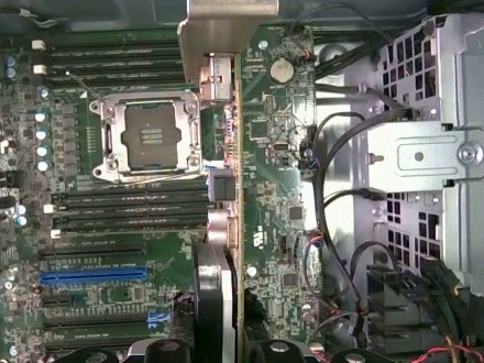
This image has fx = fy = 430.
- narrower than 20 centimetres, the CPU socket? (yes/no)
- Yes.
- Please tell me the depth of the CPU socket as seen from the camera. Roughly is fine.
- 37 centimetres.
